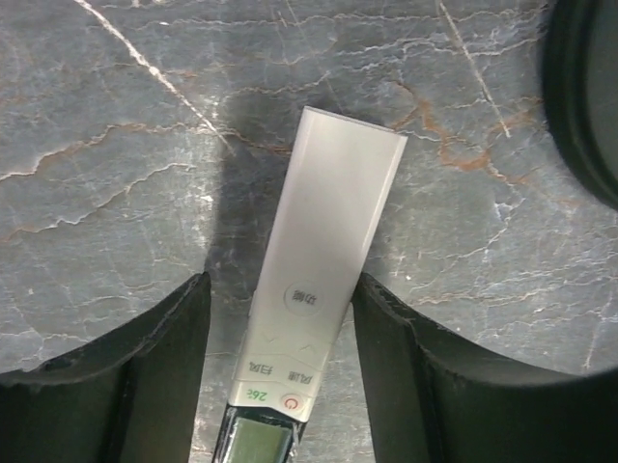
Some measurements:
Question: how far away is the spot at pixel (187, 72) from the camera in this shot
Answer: about 0.129 m

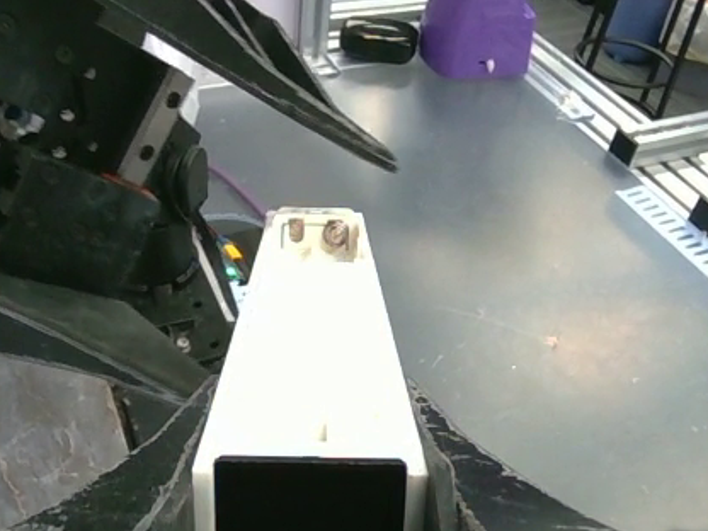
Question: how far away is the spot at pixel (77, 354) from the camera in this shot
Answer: about 0.202 m

